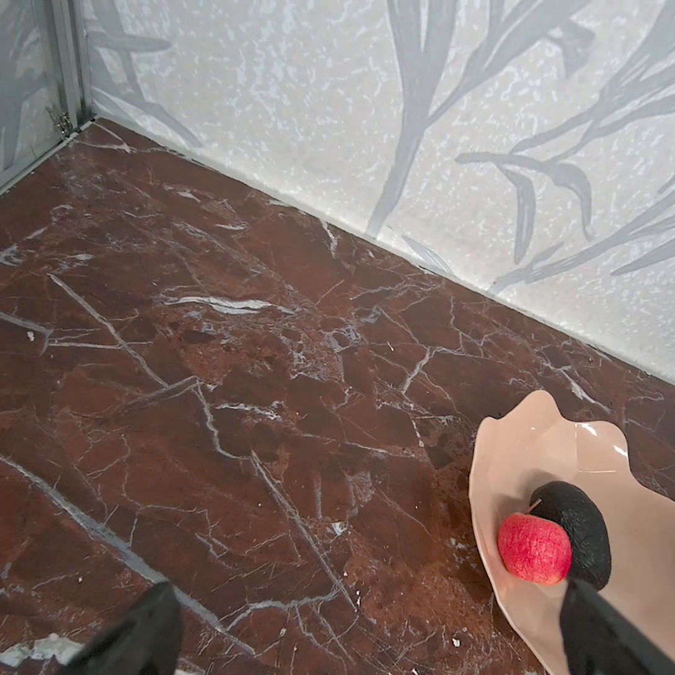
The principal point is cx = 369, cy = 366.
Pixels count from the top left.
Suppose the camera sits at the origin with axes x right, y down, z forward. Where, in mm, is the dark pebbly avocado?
(176, 114, 371)

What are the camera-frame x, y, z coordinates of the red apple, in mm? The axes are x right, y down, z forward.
(132, 129, 333)

